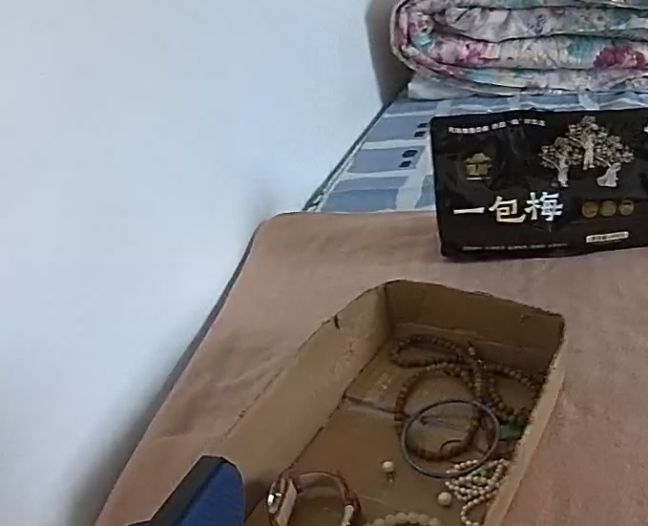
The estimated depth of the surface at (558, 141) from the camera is 54.0 centimeters.
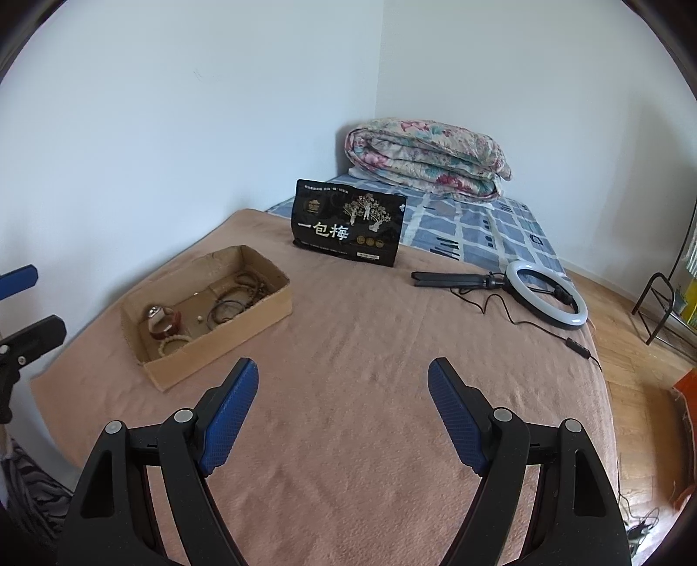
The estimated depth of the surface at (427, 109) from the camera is 122.8 centimeters.
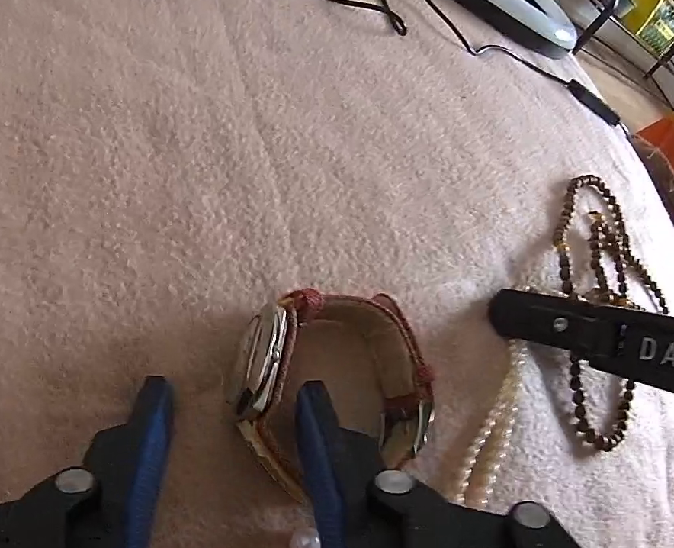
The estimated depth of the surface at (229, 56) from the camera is 18.0 centimeters.
